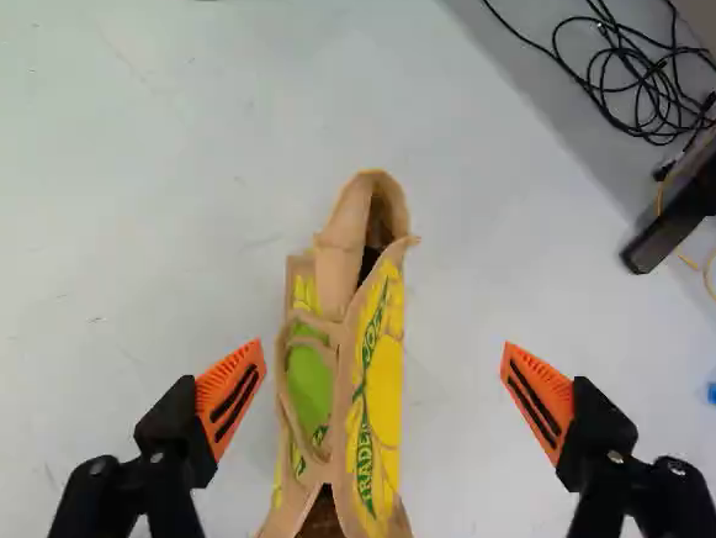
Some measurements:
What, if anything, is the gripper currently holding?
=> Nothing
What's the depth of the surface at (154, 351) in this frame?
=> about 57.1 centimetres
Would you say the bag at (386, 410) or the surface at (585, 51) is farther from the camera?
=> the surface at (585, 51)
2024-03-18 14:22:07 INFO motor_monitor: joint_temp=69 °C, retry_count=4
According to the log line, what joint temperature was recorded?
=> 69 °C
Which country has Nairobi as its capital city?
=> Kenya
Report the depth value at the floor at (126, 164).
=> about 60.2 centimetres
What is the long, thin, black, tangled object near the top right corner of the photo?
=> It is a coiled black cable.
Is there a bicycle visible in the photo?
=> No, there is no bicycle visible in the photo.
